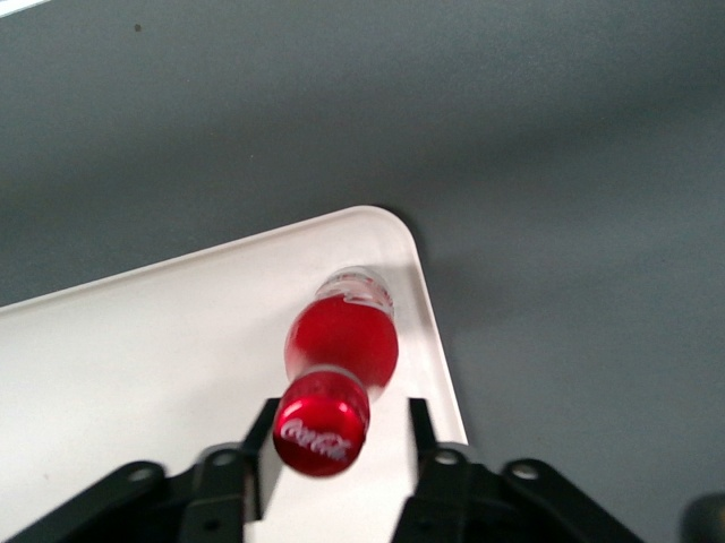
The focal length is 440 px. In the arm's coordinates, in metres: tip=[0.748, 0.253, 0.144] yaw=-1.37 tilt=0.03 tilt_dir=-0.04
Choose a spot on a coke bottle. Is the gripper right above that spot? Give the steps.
Coke bottle: pixel (322, 436)
Where the gripper would land: (340, 421)
Offset right in the image ≈ -0.002 m
Offset up in the image ≈ 0.009 m (as if seen from straight overhead; perspective puts the point's pixel below the landing spot)
Image right, in the arm's axes = (cos(yaw), sin(yaw)) = (cos(-1.37), sin(-1.37)) = (0.199, -0.980)
Image up, in the arm's axes = (-sin(yaw), cos(yaw)) = (0.980, 0.199)
Move = offset right × image right + offset up × image up = -0.002 × (0.199, -0.980) + 0.009 × (0.980, 0.199) = (0.008, 0.004) m
Target = tip + move = (0.748, 0.253) + (0.008, 0.004) = (0.756, 0.257) m
Length of the move = √(0.008² + 0.004²) = 0.009 m
Lined up (within 0.02 m)? 0.009 < 0.02, so yes
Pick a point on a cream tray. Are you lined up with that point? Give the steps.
Cream tray: pixel (170, 339)
Where the gripper would land: (340, 421)
Offset right in the image ≈ -0.128 m
Offset up in the image ≈ -0.007 m (as if seen from straight overhead; perspective puts the point's pixel above the landing spot)
Image right, in the arm's axes = (cos(yaw), sin(yaw)) = (cos(-1.37), sin(-1.37)) = (0.199, -0.980)
Image up, in the arm's axes = (-sin(yaw), cos(yaw)) = (0.980, 0.199)
Move = offset right × image right + offset up × image up = -0.128 × (0.199, -0.980) + (-0.007) × (0.980, 0.199) = (-0.032, 0.124) m
Target = tip + move = (0.748, 0.253) + (-0.032, 0.124) = (0.716, 0.377) m
Length of the move = √((-0.032)² + 0.124²) = 0.128 m
Lined up (within 0.02 m)? 0.128 ≥ 0.02, so no
